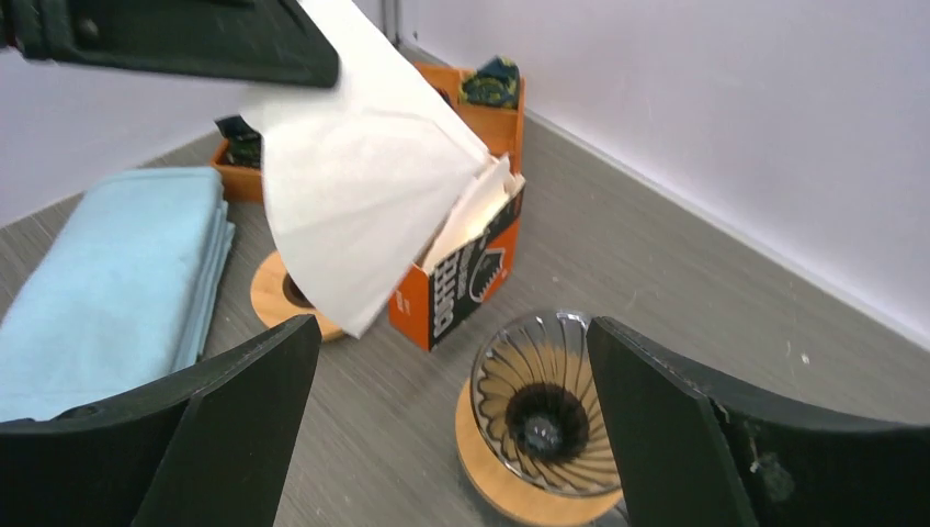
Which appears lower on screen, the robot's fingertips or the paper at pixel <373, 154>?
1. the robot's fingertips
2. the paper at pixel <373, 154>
1
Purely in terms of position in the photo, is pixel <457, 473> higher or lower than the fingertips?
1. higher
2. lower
2
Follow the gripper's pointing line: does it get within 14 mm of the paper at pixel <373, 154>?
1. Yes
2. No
2
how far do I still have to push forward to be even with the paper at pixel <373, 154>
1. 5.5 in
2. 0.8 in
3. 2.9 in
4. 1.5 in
3
